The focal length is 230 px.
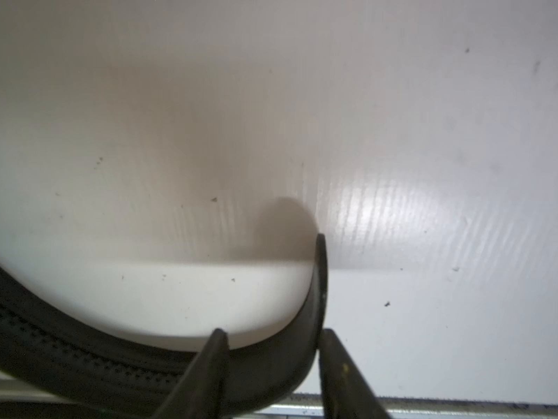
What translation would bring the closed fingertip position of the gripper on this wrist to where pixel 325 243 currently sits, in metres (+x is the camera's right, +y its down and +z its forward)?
(0.025, -0.035, 0.017)

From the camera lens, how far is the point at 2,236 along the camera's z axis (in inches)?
4.81

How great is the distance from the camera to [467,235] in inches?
4.44

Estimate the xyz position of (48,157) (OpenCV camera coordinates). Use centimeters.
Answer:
(-10.5, -2.2, 10.4)

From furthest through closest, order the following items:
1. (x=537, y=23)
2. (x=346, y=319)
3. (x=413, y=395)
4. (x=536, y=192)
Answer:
(x=413, y=395)
(x=346, y=319)
(x=536, y=192)
(x=537, y=23)

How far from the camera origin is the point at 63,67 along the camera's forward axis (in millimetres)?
89

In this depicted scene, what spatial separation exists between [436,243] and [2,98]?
202mm

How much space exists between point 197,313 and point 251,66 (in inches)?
4.95

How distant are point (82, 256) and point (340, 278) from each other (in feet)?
0.462

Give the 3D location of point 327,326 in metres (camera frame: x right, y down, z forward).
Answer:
(0.028, 0.065, 0.139)

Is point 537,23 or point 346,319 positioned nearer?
point 537,23

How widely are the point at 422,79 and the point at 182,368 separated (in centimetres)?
19.1

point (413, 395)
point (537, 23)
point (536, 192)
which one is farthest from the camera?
point (413, 395)

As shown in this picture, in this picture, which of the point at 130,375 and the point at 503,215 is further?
the point at 130,375

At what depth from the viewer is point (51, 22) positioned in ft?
0.275

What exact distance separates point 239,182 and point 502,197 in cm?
11.7

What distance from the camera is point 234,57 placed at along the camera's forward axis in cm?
8.7

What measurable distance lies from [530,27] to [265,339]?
0.175 m

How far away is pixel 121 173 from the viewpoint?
4.15 inches

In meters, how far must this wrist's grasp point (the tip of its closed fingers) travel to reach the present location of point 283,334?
0.048

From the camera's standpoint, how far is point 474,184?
0.103 meters

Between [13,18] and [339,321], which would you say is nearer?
[13,18]

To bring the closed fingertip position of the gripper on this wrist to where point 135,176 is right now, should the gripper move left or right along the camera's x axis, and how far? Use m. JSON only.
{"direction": "left", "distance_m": 0.064}

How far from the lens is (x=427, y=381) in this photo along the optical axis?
15.3 centimetres

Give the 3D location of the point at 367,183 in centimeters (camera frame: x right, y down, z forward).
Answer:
(3.9, -1.1, 10.4)

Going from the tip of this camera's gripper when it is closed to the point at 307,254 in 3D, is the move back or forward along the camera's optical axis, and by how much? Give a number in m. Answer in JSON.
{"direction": "forward", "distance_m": 0.024}

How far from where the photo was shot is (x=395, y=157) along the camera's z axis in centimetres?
10.0
